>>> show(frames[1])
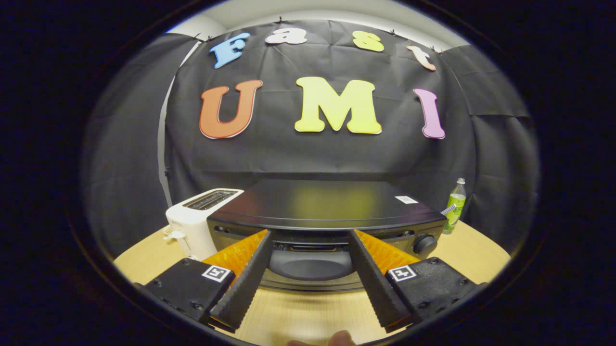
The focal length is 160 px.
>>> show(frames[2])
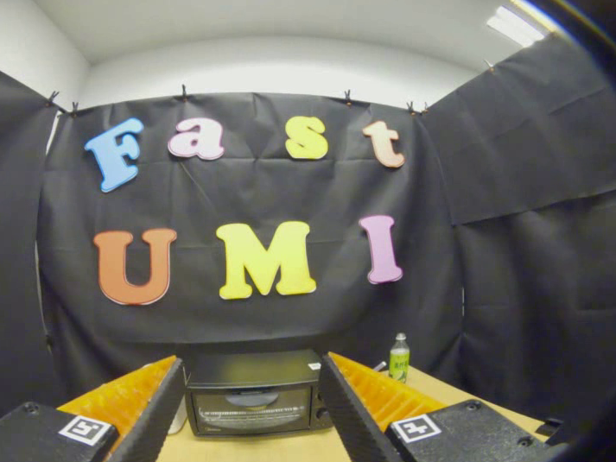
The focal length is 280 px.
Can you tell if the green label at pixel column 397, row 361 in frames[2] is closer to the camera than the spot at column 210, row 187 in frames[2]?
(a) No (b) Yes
(b)
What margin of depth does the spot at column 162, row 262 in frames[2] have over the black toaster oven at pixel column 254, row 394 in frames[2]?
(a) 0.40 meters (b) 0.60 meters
(a)
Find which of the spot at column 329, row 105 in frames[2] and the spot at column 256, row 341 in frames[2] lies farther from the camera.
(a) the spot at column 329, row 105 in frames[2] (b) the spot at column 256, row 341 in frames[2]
(a)
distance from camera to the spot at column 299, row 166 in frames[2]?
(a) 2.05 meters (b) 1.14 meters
(b)
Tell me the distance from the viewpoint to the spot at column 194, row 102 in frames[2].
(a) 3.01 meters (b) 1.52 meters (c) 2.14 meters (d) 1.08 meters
(d)
